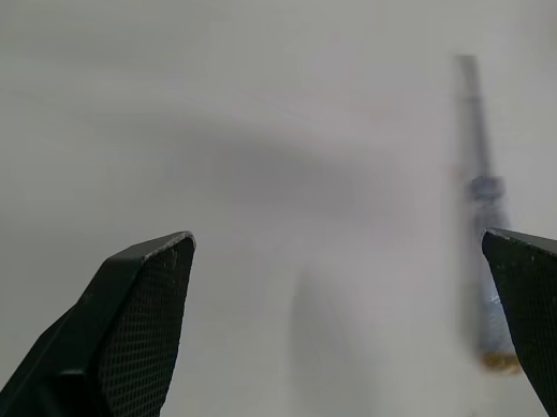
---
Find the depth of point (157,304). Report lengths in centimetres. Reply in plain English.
Point (157,304) sits about 7.7 centimeters away.
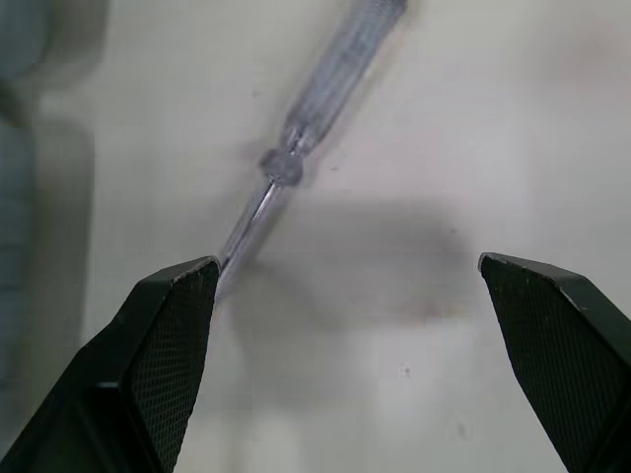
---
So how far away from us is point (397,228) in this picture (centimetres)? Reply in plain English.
10.9 centimeters, roughly.
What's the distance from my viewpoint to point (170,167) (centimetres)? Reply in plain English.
It's 11.2 centimeters away.
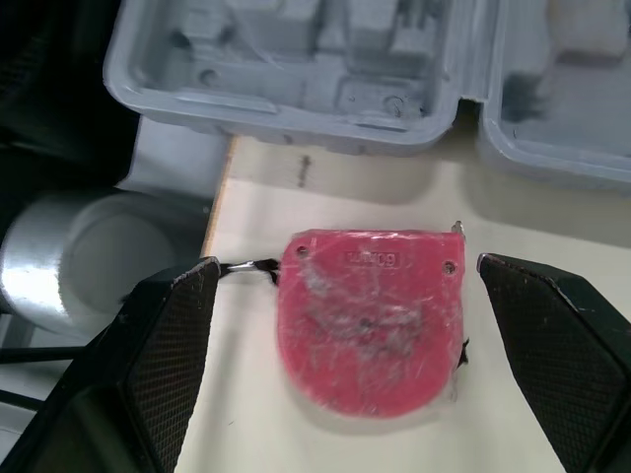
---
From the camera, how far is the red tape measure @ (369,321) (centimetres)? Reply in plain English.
Somewhere near 11.6 centimeters.
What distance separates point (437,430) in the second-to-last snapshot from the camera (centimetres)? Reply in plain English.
That's 10.2 centimeters.
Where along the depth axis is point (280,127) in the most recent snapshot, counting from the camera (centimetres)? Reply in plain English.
Close to 12.3 centimeters.
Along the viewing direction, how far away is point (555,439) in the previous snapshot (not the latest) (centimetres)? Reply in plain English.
7.2 centimeters from the camera.
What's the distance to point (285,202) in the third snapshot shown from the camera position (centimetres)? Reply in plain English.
Point (285,202) in the third snapshot shown sits about 13.6 centimeters away.
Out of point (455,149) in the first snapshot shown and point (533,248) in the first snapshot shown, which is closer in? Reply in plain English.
point (533,248) in the first snapshot shown
